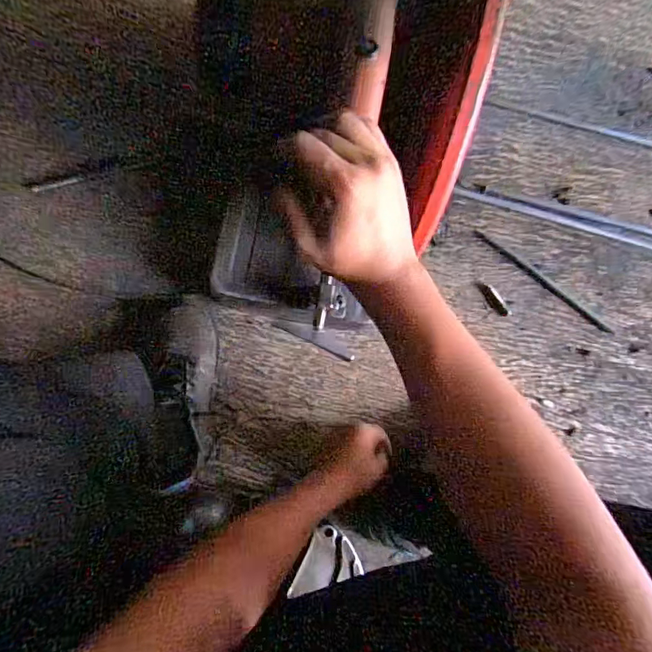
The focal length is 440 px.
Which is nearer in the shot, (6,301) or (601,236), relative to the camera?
(6,301)

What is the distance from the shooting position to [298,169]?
0.275 meters

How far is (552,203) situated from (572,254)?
0.095 m

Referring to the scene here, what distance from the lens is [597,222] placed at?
31.03 inches

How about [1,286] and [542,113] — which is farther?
[542,113]

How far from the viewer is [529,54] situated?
812 millimetres

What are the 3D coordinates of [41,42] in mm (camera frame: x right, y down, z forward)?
(-418, -416, 662)

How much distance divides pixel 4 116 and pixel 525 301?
0.862 metres

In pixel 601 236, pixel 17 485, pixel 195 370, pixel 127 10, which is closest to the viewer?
pixel 17 485

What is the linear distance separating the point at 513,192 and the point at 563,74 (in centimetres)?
24.3

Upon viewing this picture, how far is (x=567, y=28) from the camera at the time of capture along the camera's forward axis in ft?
2.727

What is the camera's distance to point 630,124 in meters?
0.837

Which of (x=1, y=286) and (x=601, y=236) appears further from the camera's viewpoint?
(x=601, y=236)

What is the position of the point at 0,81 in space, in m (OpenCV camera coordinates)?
(-0.474, -0.355, 0.654)

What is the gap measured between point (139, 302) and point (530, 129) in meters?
0.715

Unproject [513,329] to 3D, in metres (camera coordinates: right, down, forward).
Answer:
(0.320, 0.008, 0.759)

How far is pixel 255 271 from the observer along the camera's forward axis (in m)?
0.659

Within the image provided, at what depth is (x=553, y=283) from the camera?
77.2cm

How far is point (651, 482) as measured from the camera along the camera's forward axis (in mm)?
757

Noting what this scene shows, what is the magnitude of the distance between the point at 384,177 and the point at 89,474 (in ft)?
1.589

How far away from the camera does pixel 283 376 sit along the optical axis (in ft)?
2.293

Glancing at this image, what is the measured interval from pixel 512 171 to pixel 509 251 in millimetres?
139

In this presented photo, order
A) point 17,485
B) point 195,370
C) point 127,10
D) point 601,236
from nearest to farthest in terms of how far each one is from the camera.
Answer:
1. point 17,485
2. point 195,370
3. point 127,10
4. point 601,236
